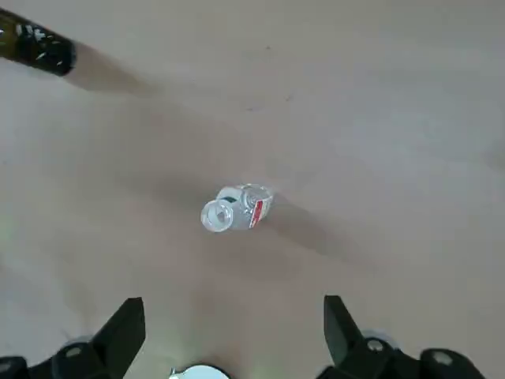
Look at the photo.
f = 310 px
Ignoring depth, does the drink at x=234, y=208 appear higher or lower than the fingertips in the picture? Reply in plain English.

In the picture, the drink at x=234, y=208 appears higher than the fingertips.

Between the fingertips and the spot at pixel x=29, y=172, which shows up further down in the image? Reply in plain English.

In the image, the fingertips appear further down.

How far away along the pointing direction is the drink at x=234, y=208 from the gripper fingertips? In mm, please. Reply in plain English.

Looks like 254 millimetres.

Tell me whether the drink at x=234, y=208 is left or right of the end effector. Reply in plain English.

Confirmed: left.

